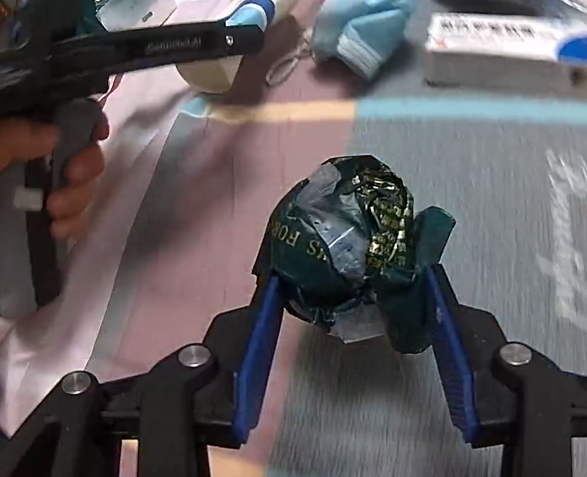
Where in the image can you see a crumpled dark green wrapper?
(356, 241)

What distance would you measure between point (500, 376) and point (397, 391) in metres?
0.098

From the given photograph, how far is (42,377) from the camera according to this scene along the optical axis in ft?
0.710

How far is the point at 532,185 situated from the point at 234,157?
0.170 m

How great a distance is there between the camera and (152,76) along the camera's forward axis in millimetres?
332

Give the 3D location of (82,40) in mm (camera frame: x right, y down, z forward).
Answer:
(-97, -81, 151)

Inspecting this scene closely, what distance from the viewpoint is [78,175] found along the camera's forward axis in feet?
0.654

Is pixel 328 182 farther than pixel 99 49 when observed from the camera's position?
No

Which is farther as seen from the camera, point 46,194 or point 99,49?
point 46,194

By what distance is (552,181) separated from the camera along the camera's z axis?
6.74 inches

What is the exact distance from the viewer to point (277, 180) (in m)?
0.229

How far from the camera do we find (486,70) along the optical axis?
202 mm

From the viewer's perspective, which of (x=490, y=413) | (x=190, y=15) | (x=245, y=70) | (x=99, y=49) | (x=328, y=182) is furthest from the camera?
(x=190, y=15)

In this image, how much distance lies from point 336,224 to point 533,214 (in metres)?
0.112

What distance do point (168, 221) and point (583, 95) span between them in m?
0.257

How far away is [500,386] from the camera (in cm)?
6.6

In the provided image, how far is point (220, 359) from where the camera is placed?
0.268ft

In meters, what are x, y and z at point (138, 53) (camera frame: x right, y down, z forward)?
(-0.074, -0.081, 0.167)
